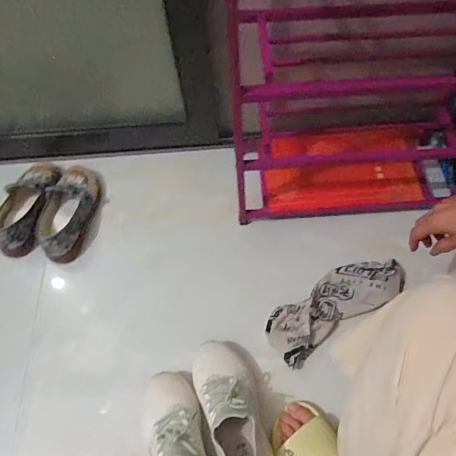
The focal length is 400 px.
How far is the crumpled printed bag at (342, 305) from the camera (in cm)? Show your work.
Edges: (275, 349), (395, 259)
Physical span: about 29.6 cm
Span in pixels = sqrt((395 - 275)^2 + (349 - 259)^2) = 150 px
Distance from the camera = focal length * physical span / span in pixels = 400 * 29.6 / 150 = 78.9 cm
